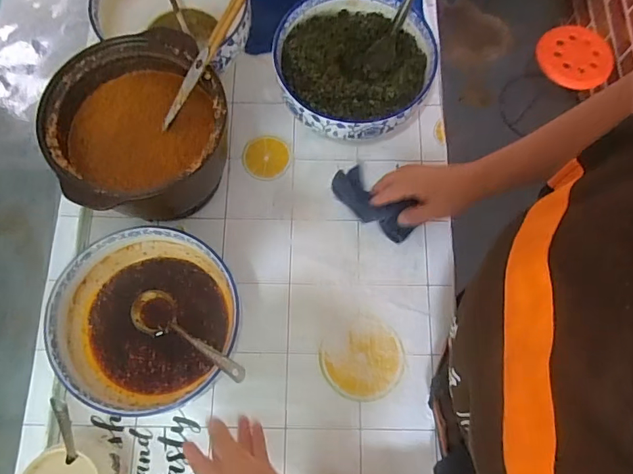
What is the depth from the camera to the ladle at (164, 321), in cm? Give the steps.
Edges: (146, 291), (239, 383)
Real size across the line of sight ≈ 16.5 cm
Size in pixels = √((239 - 146)² + (383 - 291)²) = 131 px
Focal length ≈ 460 px
Depth = focal length · real size / size in pixels = 460 · 16.5 / 131 = 57.9 cm
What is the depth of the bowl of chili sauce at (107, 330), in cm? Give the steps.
Edges: (43, 321), (239, 321)
Real size across the line of sight ≈ 25.7 cm
Size in pixels = 239 - 43 = 196 px
Depth = focal length · real size / size in pixels = 460 · 25.7 / 196 = 60.3 cm
